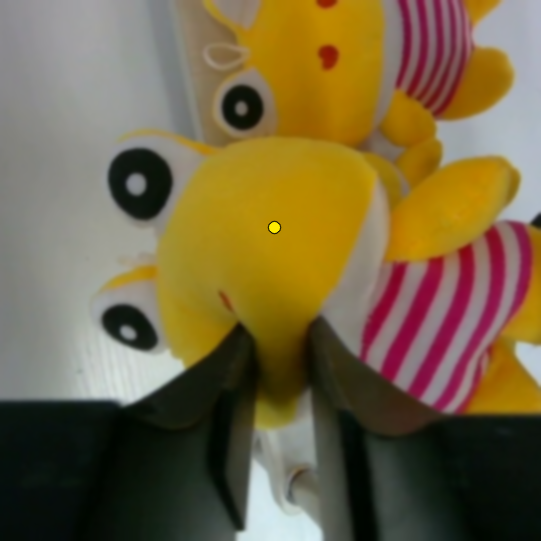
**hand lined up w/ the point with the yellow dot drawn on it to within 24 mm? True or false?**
False

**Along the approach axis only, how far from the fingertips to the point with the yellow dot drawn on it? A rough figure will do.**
Roughly 6 mm

